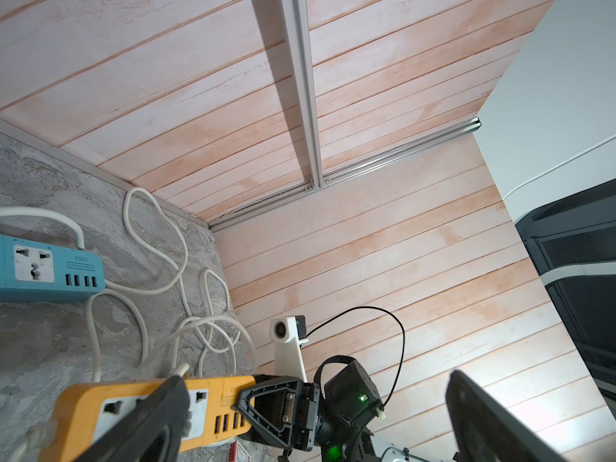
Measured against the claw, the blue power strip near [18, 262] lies left.
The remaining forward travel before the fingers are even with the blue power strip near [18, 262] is 15 centimeters.
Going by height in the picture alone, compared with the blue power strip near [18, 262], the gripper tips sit lower.
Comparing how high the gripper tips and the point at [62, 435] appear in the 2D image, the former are higher.
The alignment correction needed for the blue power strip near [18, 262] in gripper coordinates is 29 centimeters to the left and 4 centimeters down.
